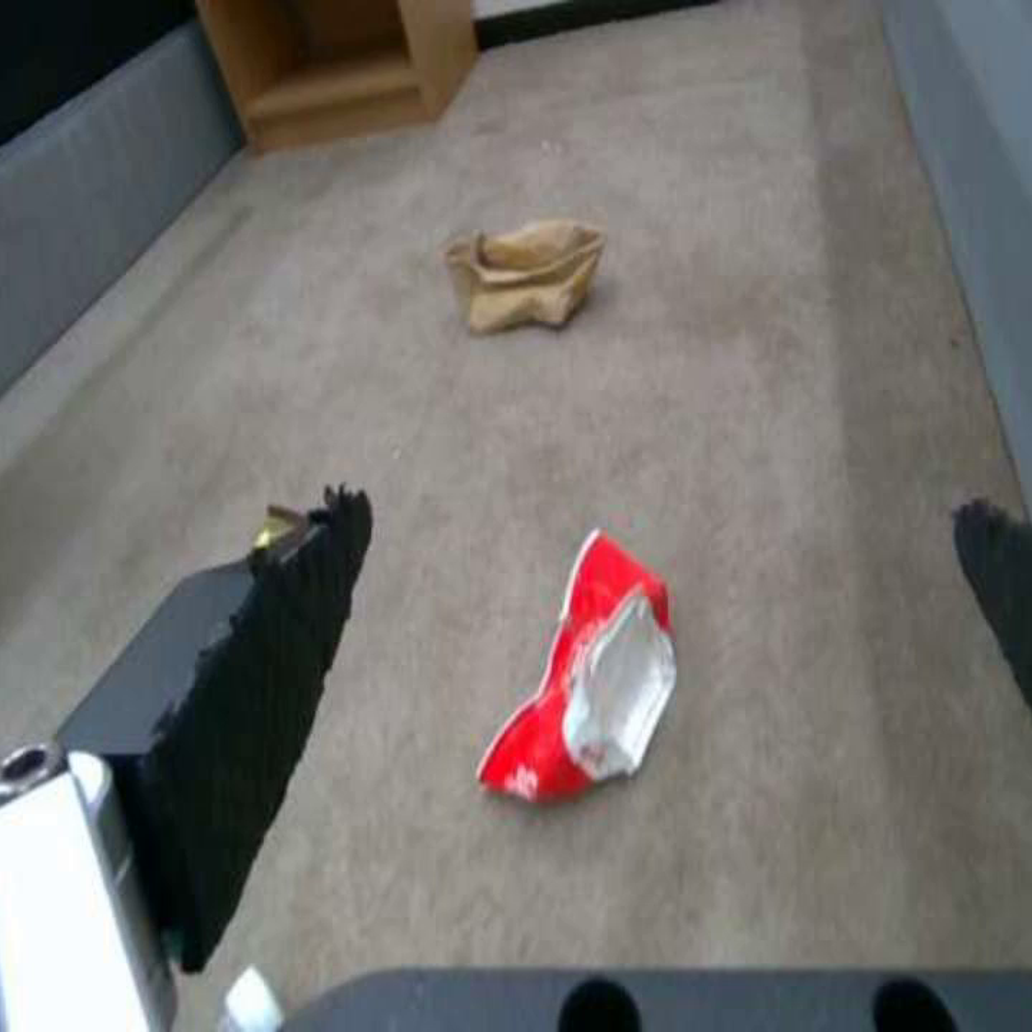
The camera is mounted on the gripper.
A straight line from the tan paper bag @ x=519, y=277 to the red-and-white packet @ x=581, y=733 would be 49 centimeters long.
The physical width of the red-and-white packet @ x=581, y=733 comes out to 8 centimeters.
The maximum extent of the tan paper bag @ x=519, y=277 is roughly 17 centimeters.
